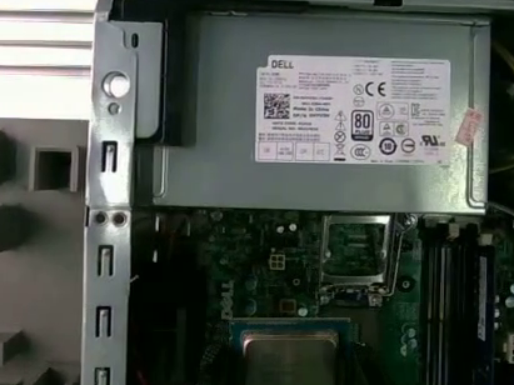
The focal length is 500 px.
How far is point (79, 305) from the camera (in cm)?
34.4
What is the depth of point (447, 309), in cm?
33.3
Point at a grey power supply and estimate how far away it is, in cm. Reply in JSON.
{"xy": [319, 113], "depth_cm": 19.6}
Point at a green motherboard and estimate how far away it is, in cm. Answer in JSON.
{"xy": [275, 268], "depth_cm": 33.1}
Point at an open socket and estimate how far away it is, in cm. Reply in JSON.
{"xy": [357, 251], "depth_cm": 33.5}
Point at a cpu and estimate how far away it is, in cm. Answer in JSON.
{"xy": [288, 380], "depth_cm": 14.8}
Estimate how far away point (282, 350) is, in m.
0.147
